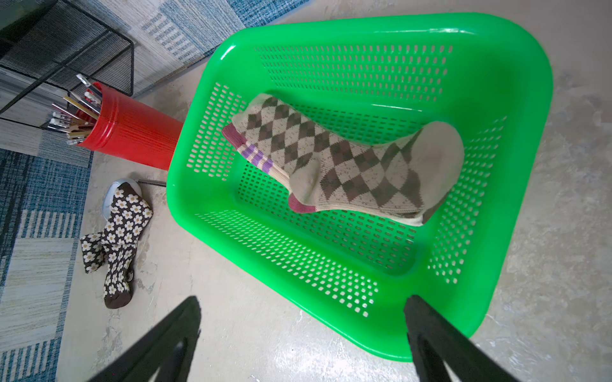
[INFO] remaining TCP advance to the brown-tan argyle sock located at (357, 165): 0.171 m
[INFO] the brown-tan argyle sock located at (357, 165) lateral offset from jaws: Right by 0.062 m
